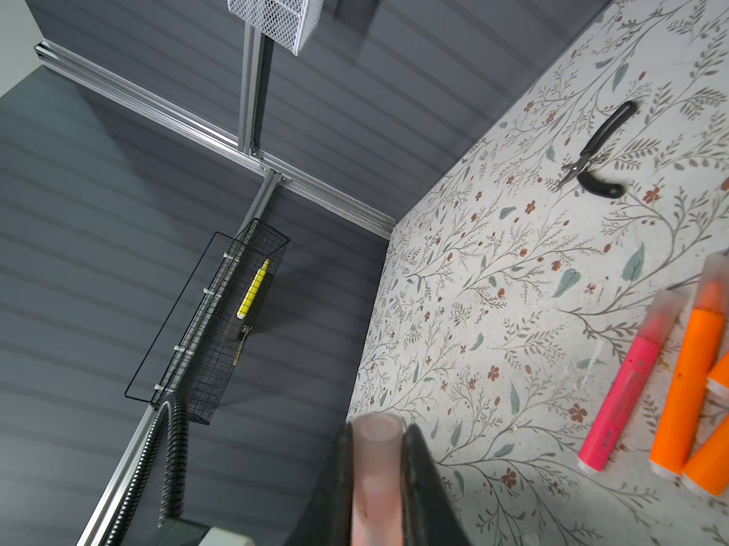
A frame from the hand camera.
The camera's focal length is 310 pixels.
### For this image, determine the depth of pixel 610,130.
About 31 cm.

### For this image, determine the depth of pixel 643,477.
About 20 cm.

### For this image, determine the depth of pixel 523,94.
About 53 cm.

### For this image, determine the depth of pixel 341,340.
About 82 cm.

